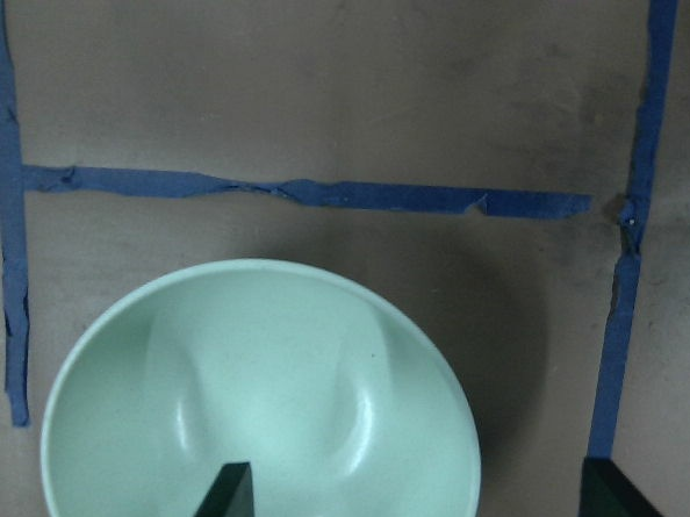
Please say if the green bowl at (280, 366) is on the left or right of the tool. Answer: Left
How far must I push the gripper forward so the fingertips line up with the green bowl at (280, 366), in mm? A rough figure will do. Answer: 54 mm
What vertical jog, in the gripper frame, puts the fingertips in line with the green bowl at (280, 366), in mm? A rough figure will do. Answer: Up by 19 mm
